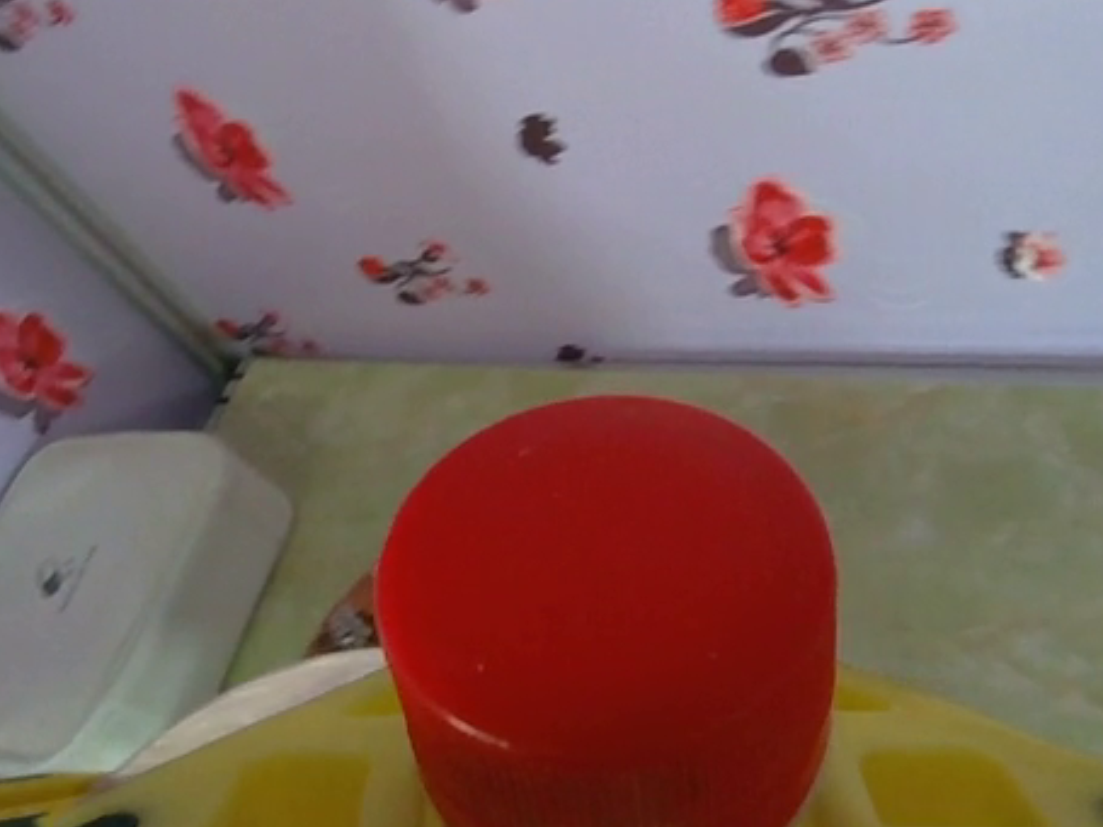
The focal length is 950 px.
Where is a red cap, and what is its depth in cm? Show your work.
Pixel: (604, 580)
Edges: (386, 649), (835, 649)
Size in pixels = 835 - 386 = 449 px
Actual size ≈ 2.8 cm
Depth = focal length * actual size / size in pixels = 950 * 2.8 / 449 = 5.9 cm
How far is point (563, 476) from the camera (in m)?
0.068
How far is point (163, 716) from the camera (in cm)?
65.5
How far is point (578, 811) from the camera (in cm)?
5.4
